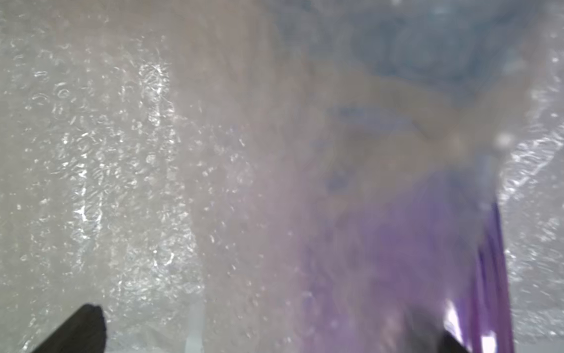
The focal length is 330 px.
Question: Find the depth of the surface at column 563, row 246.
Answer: ~25.7 cm.

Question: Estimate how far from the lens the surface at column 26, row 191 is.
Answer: ~18.0 cm.

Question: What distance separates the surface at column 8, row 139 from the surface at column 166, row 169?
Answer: ~8.5 cm.

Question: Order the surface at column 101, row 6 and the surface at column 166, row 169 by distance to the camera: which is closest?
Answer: The surface at column 101, row 6.

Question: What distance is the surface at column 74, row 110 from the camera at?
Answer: ~16.5 cm.

